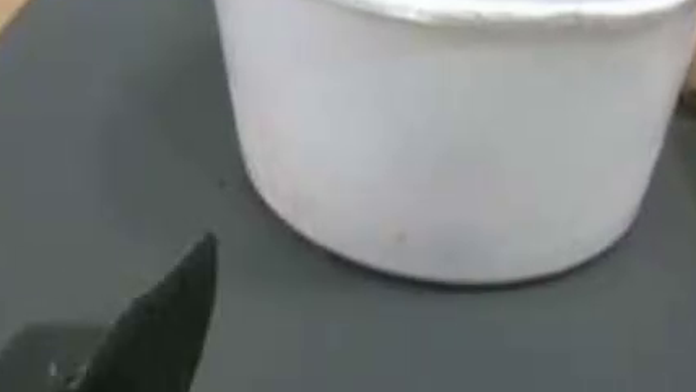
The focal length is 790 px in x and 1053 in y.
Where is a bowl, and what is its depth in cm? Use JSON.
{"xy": [457, 56], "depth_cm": 26.7}
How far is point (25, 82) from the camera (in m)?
0.401
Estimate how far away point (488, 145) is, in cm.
28.4
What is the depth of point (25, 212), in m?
0.322
